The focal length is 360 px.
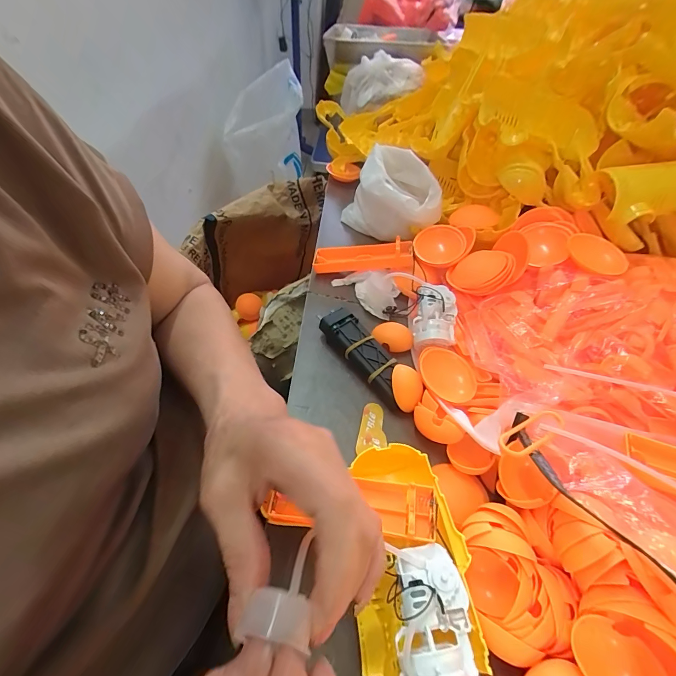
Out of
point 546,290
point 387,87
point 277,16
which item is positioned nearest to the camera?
point 546,290

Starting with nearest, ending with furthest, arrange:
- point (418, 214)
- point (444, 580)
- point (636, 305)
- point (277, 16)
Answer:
point (444, 580)
point (636, 305)
point (418, 214)
point (277, 16)

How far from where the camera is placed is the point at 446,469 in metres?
0.284

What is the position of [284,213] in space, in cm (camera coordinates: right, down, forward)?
(-11.6, -26.6, 76.4)

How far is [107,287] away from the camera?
0.216 metres

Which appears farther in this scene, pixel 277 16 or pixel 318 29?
pixel 318 29

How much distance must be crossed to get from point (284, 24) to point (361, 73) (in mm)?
1331

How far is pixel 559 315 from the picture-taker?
0.326 meters

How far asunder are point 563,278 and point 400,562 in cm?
28.1

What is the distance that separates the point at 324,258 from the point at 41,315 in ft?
0.918

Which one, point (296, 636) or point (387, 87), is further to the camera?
point (387, 87)

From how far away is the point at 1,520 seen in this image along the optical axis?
0.478 ft

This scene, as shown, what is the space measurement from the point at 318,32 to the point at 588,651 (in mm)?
2265

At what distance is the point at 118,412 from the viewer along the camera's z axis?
0.641 feet

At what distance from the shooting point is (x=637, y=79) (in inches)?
15.53

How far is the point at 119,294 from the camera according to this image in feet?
0.726

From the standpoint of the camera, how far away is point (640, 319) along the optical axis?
0.973ft

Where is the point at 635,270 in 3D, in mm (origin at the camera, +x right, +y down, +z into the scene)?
(275, -63, 329)

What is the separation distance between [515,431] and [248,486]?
0.631 ft

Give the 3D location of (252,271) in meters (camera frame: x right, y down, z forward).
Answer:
(-0.216, -0.168, 0.897)

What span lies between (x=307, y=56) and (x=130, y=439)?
7.404ft

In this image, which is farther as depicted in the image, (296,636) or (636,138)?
(636,138)

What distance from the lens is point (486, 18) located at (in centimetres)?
47.2
